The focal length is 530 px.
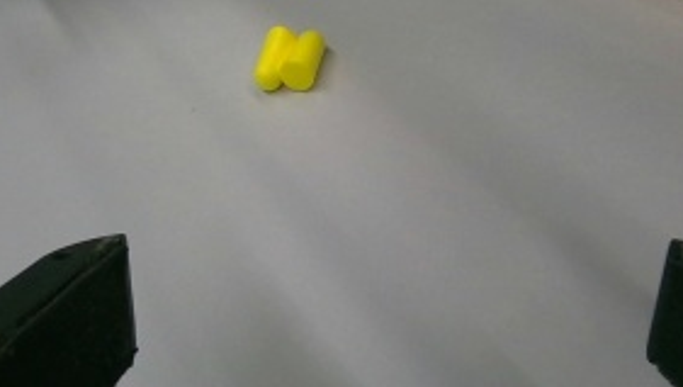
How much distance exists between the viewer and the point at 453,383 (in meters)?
0.125

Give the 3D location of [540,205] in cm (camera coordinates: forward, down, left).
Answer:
(15.1, 0.4, -5.7)

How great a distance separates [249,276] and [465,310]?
61 millimetres

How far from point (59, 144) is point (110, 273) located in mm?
140

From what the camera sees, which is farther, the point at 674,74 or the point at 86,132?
the point at 86,132

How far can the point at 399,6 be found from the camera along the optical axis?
0.217 metres

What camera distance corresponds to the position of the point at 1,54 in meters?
0.236

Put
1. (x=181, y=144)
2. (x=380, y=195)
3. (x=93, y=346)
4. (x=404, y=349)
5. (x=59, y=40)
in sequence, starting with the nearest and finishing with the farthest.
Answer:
(x=93, y=346)
(x=404, y=349)
(x=380, y=195)
(x=181, y=144)
(x=59, y=40)

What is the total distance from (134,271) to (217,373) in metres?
0.044

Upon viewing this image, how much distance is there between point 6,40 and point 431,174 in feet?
0.687

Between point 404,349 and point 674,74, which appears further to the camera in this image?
point 674,74

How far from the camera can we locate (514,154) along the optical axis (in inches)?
6.43

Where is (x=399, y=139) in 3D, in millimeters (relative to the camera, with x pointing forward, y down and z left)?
(173, -17, -19)

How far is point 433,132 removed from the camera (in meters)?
0.173

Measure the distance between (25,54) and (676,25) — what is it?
0.861 ft

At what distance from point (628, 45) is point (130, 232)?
0.179m

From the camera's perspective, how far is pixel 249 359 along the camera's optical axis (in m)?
0.135

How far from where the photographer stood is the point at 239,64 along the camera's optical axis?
0.683 feet

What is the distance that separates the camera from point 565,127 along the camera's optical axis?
16.7cm

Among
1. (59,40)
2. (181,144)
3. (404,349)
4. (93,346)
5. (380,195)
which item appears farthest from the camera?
(59,40)

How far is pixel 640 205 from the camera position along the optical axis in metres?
0.147

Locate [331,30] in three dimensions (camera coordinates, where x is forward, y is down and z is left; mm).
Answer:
(213, -65, 4)

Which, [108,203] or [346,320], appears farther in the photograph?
[108,203]
